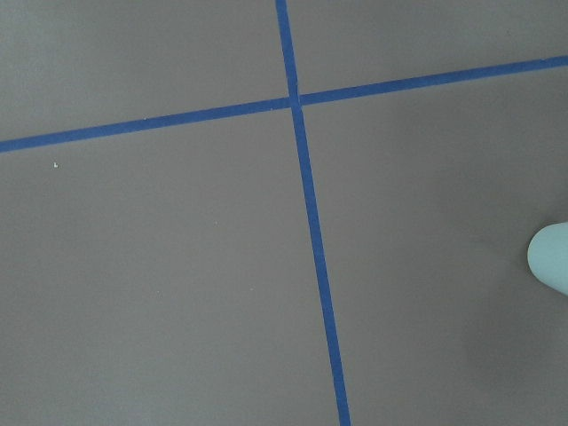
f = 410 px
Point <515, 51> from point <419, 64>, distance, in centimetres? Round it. ~9 cm
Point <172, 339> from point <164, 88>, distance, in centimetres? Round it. ~23 cm
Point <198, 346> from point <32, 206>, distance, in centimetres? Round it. ~20 cm
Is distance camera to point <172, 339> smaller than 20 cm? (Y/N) N
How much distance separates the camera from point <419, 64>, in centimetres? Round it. ~38 cm
